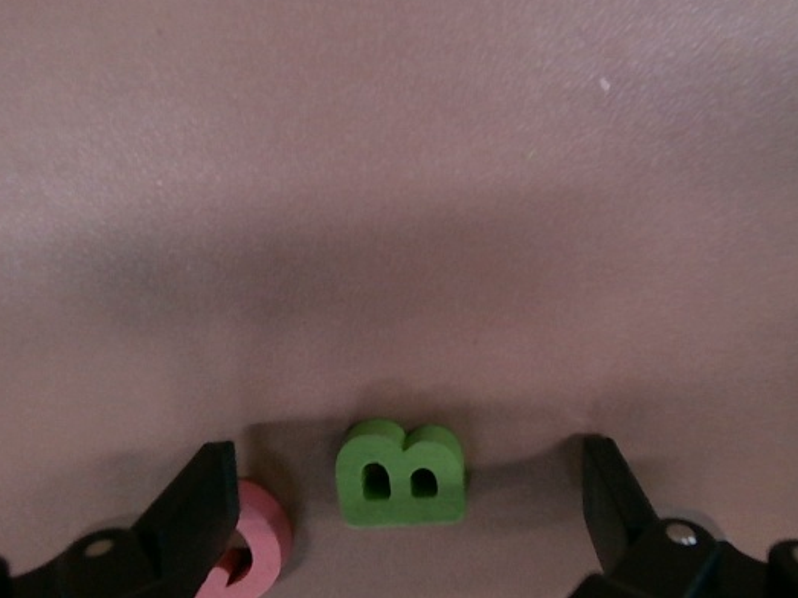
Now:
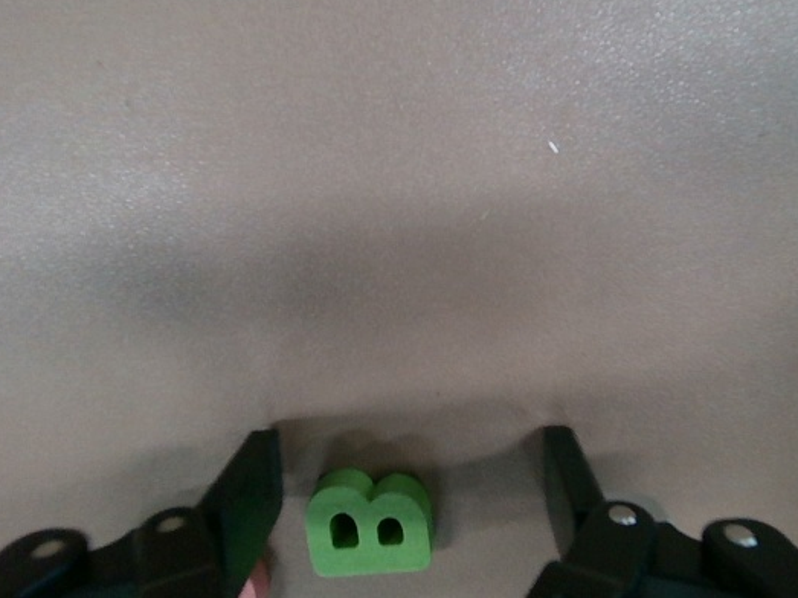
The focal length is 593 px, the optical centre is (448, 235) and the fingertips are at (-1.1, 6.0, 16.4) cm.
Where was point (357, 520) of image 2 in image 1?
[390, 471]
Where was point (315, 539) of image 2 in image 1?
[345, 490]
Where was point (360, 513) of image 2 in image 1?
[393, 463]
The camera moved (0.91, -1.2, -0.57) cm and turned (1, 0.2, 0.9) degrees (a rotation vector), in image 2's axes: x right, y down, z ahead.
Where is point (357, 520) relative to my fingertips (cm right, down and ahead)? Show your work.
In image 1: (390, 471)
Lens distortion: small
Without the rotation = (390, 471) rotated by (-1, -0.2, -0.9) degrees = (391, 484)
Disparity in y = 484 - 520 = -36 px
Pixels from centre = 484 - 235 = 249 px
Depth = (focal length * move down - pixels from centre * move ahead) / disparity = (593 * (-1.2) - 249 * (-0.57)) / (-36) = (-711.6 - (-141.93)) / (-36) = -569.67 / (-36) = 15.8 cm
Right of the camera = (x - centre x) * depth / focal length = (357 - 448) * 15.8 / 593 = -2.4 cm
Down from the camera = (y - centre y) * depth / focal length = (520 - 235) * 15.8 / 593 = 7.6 cm
From the fingertips = (right, down, depth) - fingertips = (-2.4, 7.6, 15.8) - (-1.1, 6.0, 16.4) = (-1.3, 1.6, -0.6) cm
Would the fingertips close on that exact spot? maybe
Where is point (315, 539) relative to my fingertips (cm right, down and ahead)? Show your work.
In image 1: (345, 490)
Lens distortion: small
Without the rotation = (345, 490) rotated by (-1, -0.2, -0.9) degrees = (346, 504)
Disparity in y = 504 - 539 = -35 px
Pixels from centre = 504 - 235 = 269 px
Depth = (focal length * move down - pixels from centre * move ahead) / disparity = (593 * (-1.2) - 269 * (-0.57)) / (-35) = (-711.6 - (-153.33)) / (-35) = -558.27 / (-35) = 16.0 cm
Right of the camera = (x - centre x) * depth / focal length = (315 - 448) * 16.0 / 593 = -3.6 cm
Down from the camera = (y - centre y) * depth / focal length = (539 - 235) * 16.0 / 593 = 8.2 cm
From the fingertips = (right, down, depth) - fingertips = (-3.6, 8.2, 16.0) - (-1.1, 6.0, 16.4) = (-2.5, 2.2, -0.4) cm
Would the fingertips close on that exact spot? no
